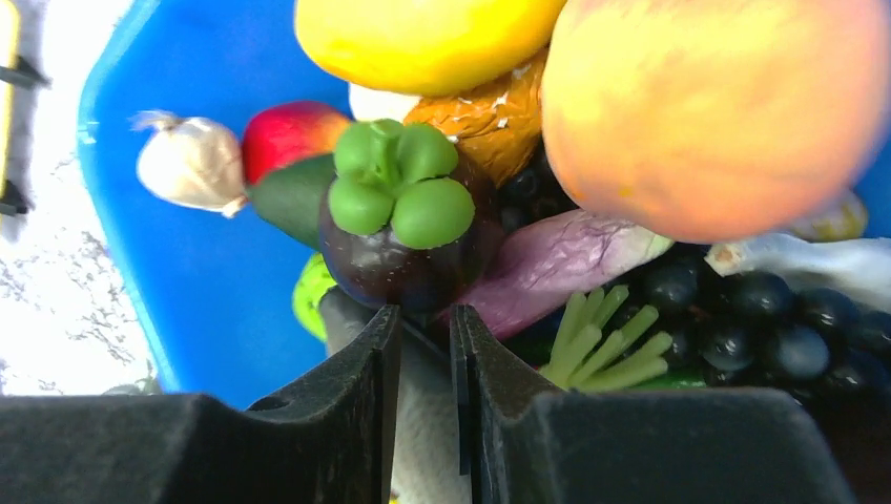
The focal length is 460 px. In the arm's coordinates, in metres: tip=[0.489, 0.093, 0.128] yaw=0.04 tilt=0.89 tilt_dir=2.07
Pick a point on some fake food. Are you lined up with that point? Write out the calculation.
Fake food: pixel (716, 102)
Spot straight below the gripper: (430, 310)
Error right in the image ≈ 0.078 m
Error up in the image ≈ 0.054 m
Image right, in the arm's axes = (cos(yaw), sin(yaw)) = (cos(0.04), sin(0.04)) = (0.999, 0.040)
Image up, in the arm's axes = (-sin(yaw), cos(yaw)) = (-0.040, 0.999)
Move = error right · image right + error up · image up = 0.078 · (0.999, 0.040) + 0.054 · (-0.040, 0.999) = (0.076, 0.057) m
Target = tip + move = (0.489, 0.093) + (0.076, 0.057) = (0.565, 0.150) m
Length of the move = √(0.076² + 0.057²) = 0.095 m
Lined up (within 0.02 m)? 0.095 ≥ 0.02, so no
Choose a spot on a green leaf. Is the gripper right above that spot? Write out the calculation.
Green leaf: pixel (434, 210)
Spot straight below the gripper: (430, 310)
Error right in the image ≈ 0.011 m
Error up in the image ≈ 0.033 m
Image right, in the arm's axes = (cos(yaw), sin(yaw)) = (cos(0.04), sin(0.04)) = (0.999, 0.040)
Image up, in the arm's axes = (-sin(yaw), cos(yaw)) = (-0.040, 0.999)
Move = error right · image right + error up · image up = 0.011 · (0.999, 0.040) + 0.033 · (-0.040, 0.999) = (0.010, 0.033) m
Target = tip + move = (0.489, 0.093) + (0.010, 0.033) = (0.499, 0.126) m
Length of the move = √(0.010² + 0.033²) = 0.034 m
Lined up (within 0.02 m)? 0.034 ≥ 0.02, so no
